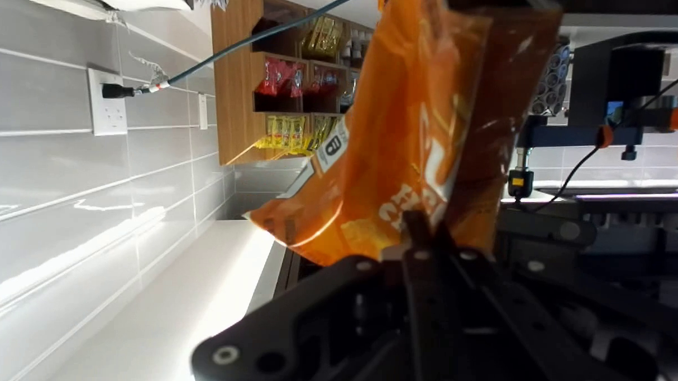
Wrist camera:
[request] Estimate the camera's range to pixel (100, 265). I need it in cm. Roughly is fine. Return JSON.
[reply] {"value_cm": 74}
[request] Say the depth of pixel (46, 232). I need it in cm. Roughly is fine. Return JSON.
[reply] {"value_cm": 60}
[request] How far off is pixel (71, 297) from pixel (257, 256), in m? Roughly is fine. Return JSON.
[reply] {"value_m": 0.47}
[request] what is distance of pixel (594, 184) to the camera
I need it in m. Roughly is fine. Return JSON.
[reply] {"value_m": 2.09}
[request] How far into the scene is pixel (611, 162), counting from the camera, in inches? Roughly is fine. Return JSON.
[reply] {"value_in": 81}
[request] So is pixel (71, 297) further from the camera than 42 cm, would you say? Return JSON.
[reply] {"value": true}
